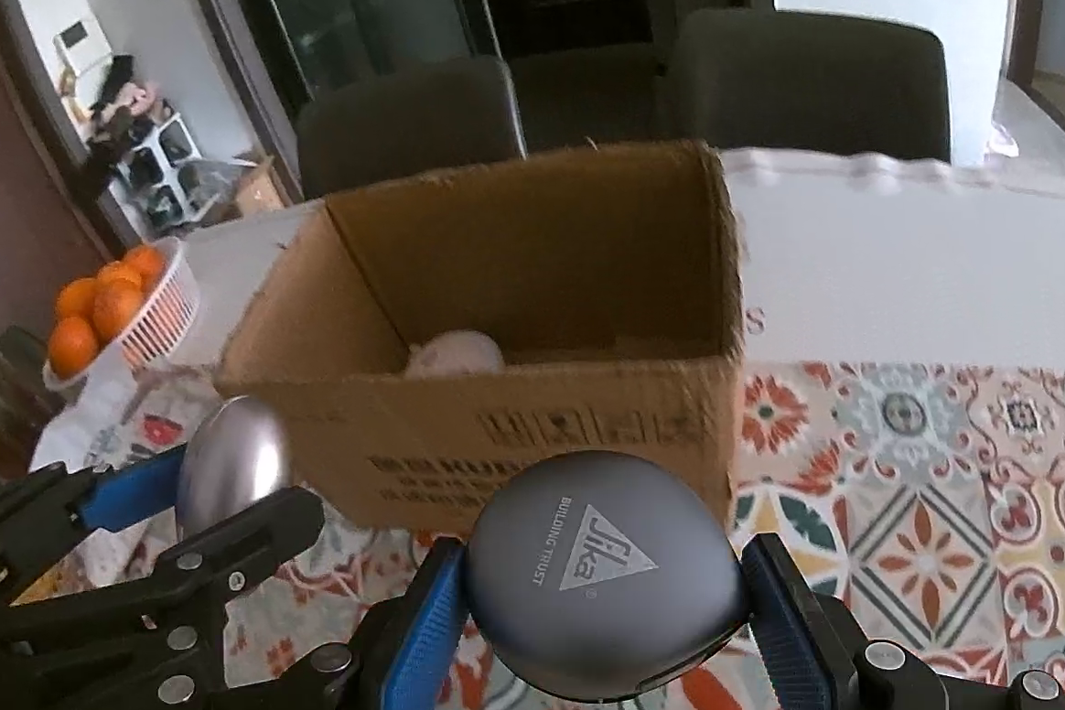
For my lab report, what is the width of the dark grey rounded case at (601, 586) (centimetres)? 5.1 cm
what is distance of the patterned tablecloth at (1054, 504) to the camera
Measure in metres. Around 0.258 m.
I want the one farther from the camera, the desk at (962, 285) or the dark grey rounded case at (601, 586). The more distant is the desk.
